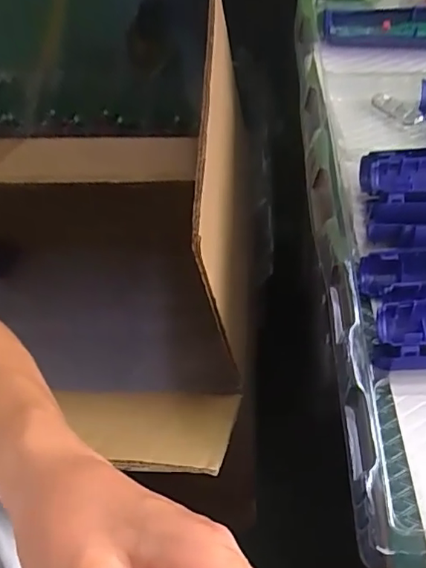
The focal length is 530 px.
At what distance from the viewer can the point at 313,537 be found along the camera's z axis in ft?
3.359

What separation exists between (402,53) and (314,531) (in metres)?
0.858

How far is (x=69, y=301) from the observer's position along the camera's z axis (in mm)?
851

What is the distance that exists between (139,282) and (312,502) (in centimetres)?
58.9

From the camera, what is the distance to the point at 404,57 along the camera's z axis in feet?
1.958

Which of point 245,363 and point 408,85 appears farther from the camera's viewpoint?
point 245,363

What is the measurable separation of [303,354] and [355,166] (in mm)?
627

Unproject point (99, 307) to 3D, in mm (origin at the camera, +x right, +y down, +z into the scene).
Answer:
(-164, 45, 850)

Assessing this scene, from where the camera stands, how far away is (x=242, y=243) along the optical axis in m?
0.982

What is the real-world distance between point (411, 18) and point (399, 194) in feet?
0.905

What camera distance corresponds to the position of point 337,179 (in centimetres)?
46.4

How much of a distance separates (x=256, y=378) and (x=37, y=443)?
868 millimetres

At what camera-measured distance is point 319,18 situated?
1.997ft

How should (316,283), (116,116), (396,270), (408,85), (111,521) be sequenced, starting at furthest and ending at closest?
(116,116) → (316,283) → (408,85) → (396,270) → (111,521)

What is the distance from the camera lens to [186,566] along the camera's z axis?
0.603ft

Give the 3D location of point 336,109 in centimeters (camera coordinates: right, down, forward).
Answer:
(11.8, -15.1, 53.5)

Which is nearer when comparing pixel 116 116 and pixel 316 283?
pixel 316 283

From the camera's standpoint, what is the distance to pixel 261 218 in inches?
37.14

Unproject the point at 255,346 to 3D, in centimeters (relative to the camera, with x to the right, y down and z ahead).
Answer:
(8.7, 13.0, 106.3)

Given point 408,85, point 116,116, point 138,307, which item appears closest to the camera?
point 408,85

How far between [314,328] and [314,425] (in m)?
0.208

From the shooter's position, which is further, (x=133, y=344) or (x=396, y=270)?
(x=133, y=344)

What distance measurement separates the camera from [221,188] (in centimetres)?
91.6
